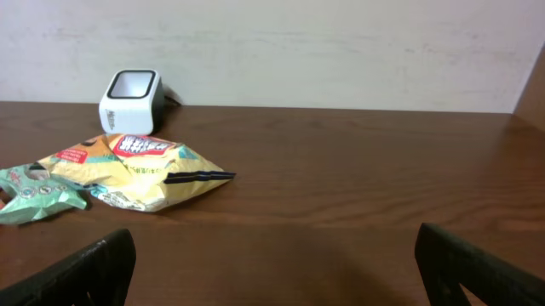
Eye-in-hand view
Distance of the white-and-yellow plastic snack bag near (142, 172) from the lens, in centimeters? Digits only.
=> 32.6
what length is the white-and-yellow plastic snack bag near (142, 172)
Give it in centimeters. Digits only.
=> 22.3
